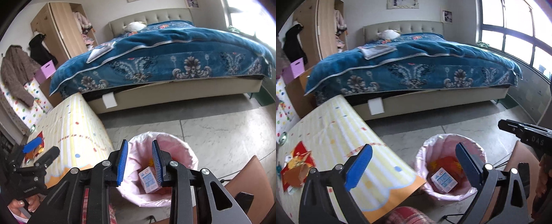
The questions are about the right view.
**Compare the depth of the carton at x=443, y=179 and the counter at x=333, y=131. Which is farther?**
the carton

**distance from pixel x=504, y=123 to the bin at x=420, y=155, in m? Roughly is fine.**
0.28 metres

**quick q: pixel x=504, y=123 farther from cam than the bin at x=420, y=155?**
no

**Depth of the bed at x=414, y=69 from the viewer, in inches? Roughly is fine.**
19 inches

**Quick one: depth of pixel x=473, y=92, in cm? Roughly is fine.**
72 centimetres

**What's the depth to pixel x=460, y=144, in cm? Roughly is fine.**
10 centimetres

